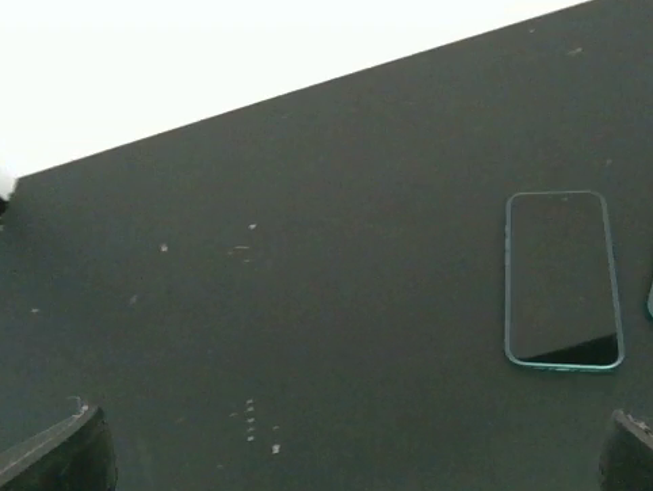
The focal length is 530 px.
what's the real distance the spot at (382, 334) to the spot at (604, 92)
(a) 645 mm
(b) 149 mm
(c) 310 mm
(c)
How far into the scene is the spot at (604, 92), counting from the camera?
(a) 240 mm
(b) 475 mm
(b)
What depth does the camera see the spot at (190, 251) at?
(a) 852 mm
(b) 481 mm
(b)
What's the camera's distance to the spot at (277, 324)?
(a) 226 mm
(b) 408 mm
(b)
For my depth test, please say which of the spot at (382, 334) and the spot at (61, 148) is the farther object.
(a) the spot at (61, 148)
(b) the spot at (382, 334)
(a)
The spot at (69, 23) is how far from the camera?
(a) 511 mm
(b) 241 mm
(a)
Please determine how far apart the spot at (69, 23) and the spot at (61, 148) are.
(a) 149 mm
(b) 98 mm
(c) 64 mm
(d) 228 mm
(a)
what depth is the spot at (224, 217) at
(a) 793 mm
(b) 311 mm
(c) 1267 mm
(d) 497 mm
(d)
